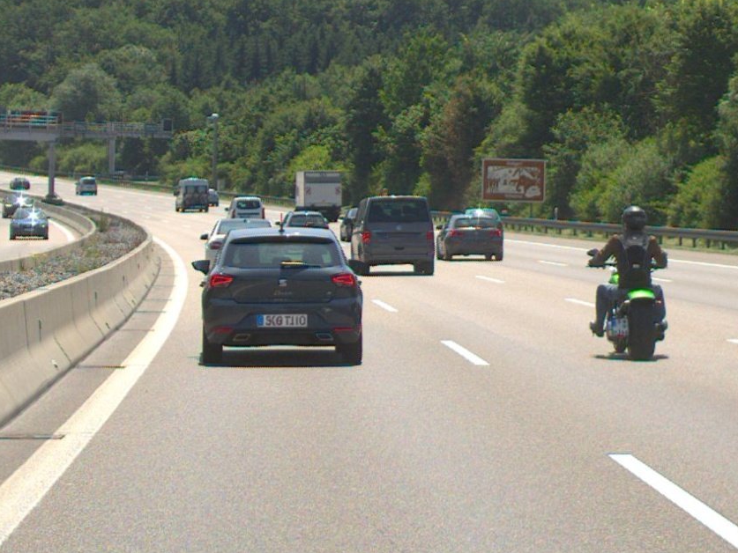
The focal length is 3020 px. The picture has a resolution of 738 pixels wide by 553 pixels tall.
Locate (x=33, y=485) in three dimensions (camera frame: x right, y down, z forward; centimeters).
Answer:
(-194, 120, 1742)

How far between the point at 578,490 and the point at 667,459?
6.97 ft

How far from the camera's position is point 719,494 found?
17.0 metres

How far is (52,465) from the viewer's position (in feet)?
61.9

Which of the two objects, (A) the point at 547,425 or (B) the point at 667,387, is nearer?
(A) the point at 547,425

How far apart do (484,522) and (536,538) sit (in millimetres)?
841

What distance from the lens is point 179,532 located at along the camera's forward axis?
1496 centimetres

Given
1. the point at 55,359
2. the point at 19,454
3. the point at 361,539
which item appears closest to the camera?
the point at 361,539

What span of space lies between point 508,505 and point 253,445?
14.2 ft

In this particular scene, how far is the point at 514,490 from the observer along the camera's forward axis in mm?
17197

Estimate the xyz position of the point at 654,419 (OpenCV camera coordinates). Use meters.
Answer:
(2.18, 1.09, 23.13)

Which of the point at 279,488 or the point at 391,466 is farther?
the point at 391,466

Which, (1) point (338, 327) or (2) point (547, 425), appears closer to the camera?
(2) point (547, 425)

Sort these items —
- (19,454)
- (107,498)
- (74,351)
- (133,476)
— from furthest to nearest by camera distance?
(74,351) > (19,454) > (133,476) > (107,498)

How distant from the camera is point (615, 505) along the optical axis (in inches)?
643

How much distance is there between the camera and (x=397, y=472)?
1840 cm

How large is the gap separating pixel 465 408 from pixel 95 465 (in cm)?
594

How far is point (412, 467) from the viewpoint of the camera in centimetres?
1890

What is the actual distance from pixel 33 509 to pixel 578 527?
299cm

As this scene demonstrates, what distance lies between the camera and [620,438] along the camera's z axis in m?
21.0

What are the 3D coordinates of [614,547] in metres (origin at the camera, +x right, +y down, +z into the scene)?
(1.15, 1.27, 14.21)

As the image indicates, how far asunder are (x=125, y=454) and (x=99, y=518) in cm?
422

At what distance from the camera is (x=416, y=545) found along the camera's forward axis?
14.3 meters
